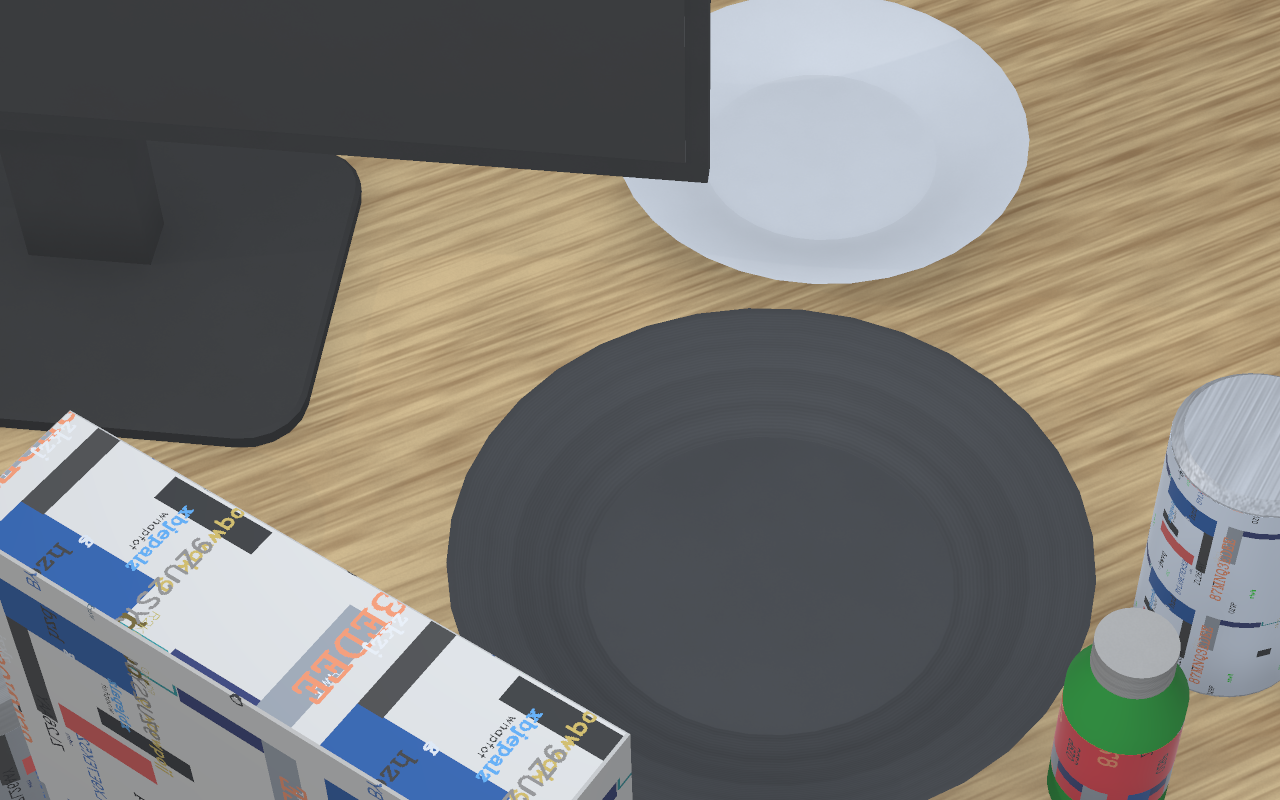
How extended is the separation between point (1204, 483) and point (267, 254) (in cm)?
43.9

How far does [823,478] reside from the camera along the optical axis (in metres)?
1.11

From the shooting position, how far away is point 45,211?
1162 millimetres

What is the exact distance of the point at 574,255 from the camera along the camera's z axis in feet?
3.92

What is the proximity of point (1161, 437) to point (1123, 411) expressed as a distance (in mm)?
20

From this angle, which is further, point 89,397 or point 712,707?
point 89,397

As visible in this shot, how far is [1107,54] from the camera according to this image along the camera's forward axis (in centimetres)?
127.1

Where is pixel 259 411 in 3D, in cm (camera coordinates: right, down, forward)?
(-15.9, 0.5, 112.6)

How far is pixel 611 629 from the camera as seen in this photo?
3.475 feet

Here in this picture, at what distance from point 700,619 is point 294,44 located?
275mm

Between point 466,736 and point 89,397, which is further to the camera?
point 89,397

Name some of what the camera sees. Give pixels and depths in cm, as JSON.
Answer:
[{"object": "bottle", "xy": [1120, 712], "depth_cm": 94.8}]

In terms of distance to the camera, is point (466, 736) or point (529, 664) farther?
point (529, 664)

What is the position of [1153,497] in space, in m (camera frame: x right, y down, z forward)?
(0.210, 0.040, 1.102)

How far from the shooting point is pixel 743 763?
1013 mm

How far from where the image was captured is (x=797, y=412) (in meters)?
1.12

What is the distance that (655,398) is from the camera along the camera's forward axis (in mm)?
1123

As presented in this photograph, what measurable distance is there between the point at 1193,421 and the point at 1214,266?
23.0 cm
